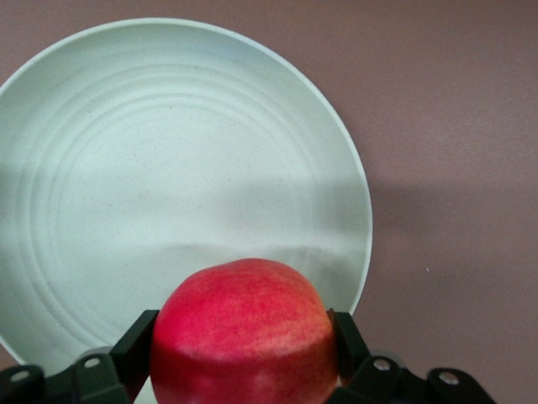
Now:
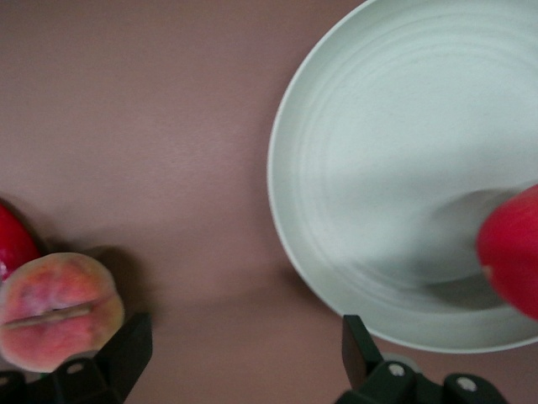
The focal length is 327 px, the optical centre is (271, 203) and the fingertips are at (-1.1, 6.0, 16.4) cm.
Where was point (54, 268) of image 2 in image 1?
out of view
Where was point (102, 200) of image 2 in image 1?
out of view
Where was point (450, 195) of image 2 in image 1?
[169, 247]
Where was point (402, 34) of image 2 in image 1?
[156, 73]
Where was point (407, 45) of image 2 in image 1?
[162, 86]
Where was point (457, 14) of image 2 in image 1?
[213, 71]
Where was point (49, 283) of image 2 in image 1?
out of view
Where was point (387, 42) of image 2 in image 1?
[139, 78]
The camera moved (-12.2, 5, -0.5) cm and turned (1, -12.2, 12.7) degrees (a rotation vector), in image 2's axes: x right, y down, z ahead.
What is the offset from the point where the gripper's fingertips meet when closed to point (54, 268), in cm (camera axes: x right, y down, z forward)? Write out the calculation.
Match in image 1: out of view, so can't triangulate
Depth ~ 21.5 cm
Right of the camera ~ -14.5 cm
Down from the camera ~ 4.4 cm
Offset = (right, down, depth) - fingertips = (-14.5, 4.4, 21.5) - (-1.1, 6.0, 16.4) = (-13.4, -1.6, 5.1) cm
Between the fingers? no
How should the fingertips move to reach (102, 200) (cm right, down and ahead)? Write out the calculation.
Match in image 1: out of view, so can't triangulate
Depth ~ 26.0 cm
Right of the camera = (x - centre x) * depth / focal length = (102 - 271) * 26.0 / 327 = -13.4 cm
Down from the camera = (y - centre y) * depth / focal length = (200 - 203) * 26.0 / 327 = -0.2 cm
Offset = (right, down, depth) - fingertips = (-13.4, -0.2, 26.0) - (-1.1, 6.0, 16.4) = (-12.3, -6.2, 9.6) cm
Between the fingers? no
